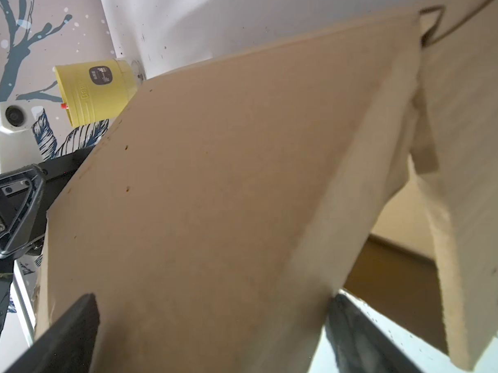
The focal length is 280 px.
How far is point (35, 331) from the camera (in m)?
0.175
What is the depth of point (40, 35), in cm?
69.8
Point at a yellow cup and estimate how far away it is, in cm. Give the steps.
Location: (98, 87)
Edge pixels: (62, 97), (139, 77)
Size in the image = √((139 - 62)² + (97 - 77)²) = 80 px
Physical size ≈ 14.9 cm
Depth = focal length × physical size / size in the image = 280 × 14.9 / 80 = 52.1 cm
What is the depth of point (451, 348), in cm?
13.2
